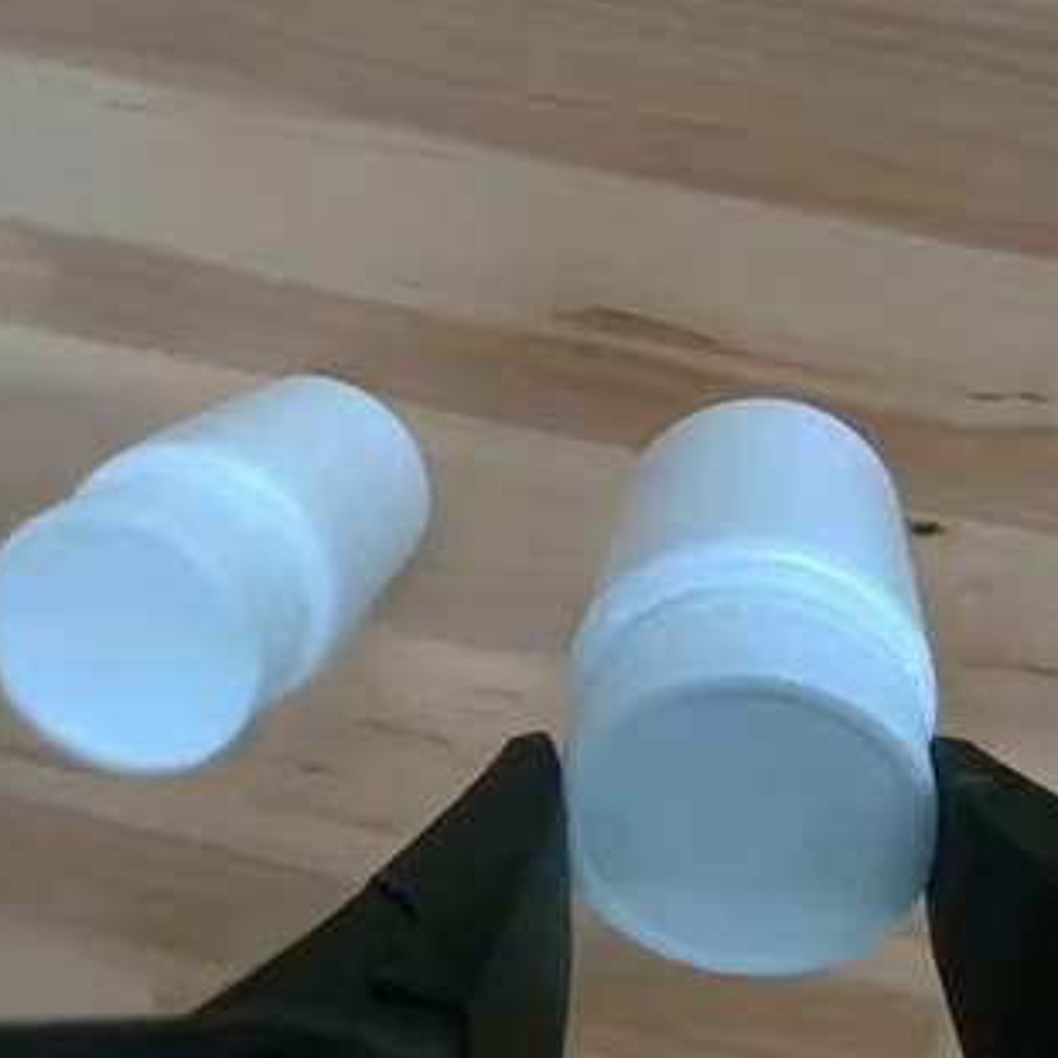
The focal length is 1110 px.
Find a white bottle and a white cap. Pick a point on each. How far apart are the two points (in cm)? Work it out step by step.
White bottle: at (749, 783), depth: about 9.8 cm
White cap: at (186, 588), depth: about 13.0 cm
Gap in the image plane: about 6.6 cm
Depth gap = 13.0 - 9.8 = 3.2 cm
Straight-line distance = sqrt(gap in the image plane^2 + depth gap^2) = sqrt(6.6^2 + 3.2^2) = 7.3 cm
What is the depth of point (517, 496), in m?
0.196
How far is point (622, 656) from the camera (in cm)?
10.4
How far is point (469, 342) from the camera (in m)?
0.186
